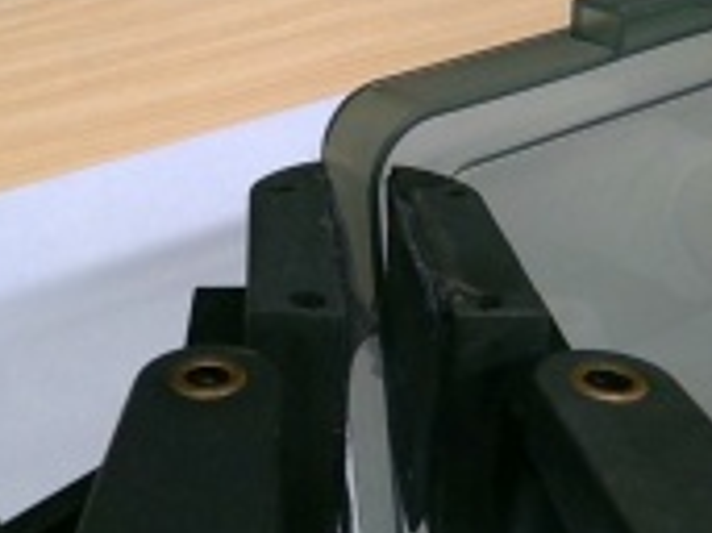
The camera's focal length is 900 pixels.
Checking the point at x=201, y=77 against the point at x=193, y=164, the one with less depth is the point at x=193, y=164.
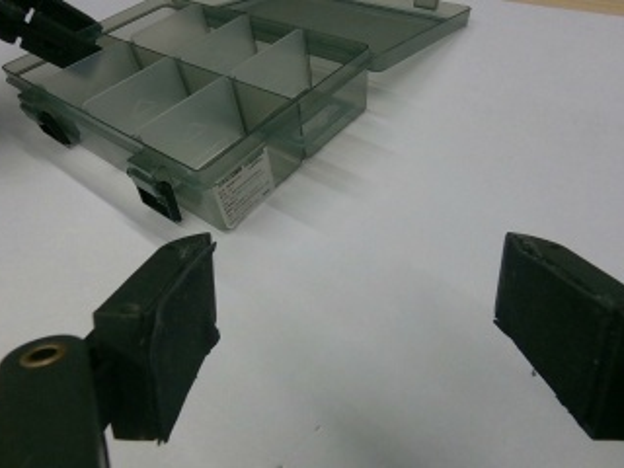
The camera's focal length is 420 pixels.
Checking the point at x=162, y=137 against the point at x=270, y=36, the one with less depth is the point at x=162, y=137.
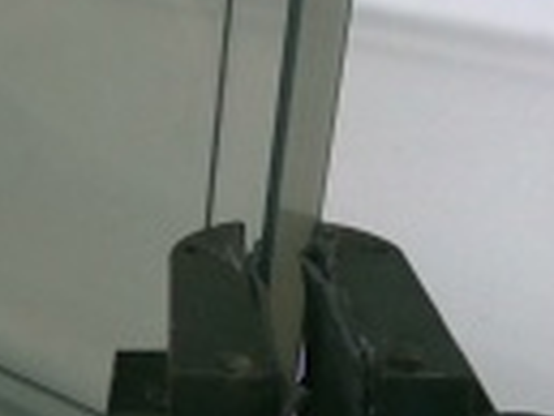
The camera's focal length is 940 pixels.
Checking the point at x=195, y=362 against the point at x=470, y=147, the one with less depth is the point at x=195, y=362.
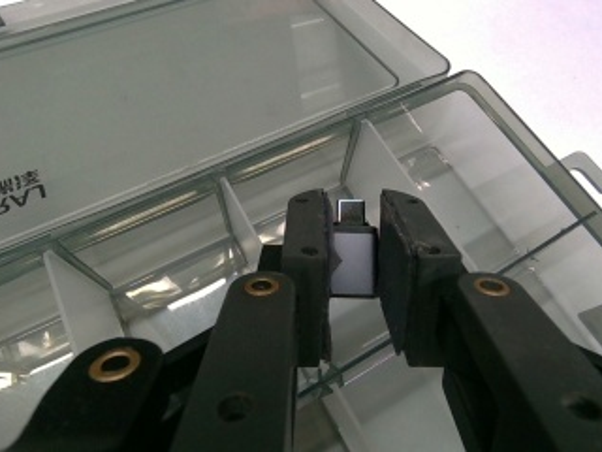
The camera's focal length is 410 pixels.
Checking the point at x=544, y=298 against the point at x=582, y=198, the one with less depth is the point at x=582, y=198.
